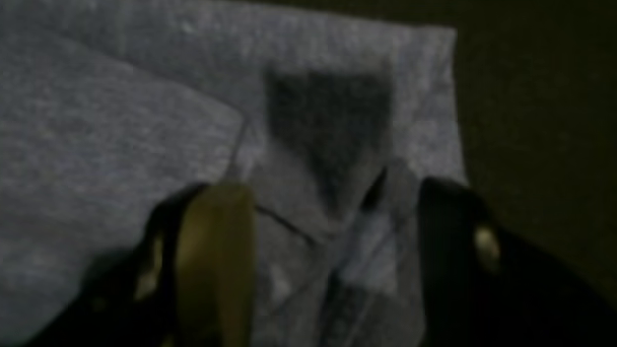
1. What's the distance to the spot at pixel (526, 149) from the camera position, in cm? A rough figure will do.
Roughly 19 cm.
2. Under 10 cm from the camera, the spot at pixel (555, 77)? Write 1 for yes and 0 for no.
0
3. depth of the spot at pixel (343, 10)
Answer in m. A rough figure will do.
Roughly 0.18 m.
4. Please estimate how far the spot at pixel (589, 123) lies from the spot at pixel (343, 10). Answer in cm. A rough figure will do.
Roughly 9 cm.
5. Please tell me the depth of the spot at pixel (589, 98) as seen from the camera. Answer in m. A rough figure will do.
Roughly 0.19 m.
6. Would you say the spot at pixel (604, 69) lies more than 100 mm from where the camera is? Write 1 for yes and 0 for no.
1
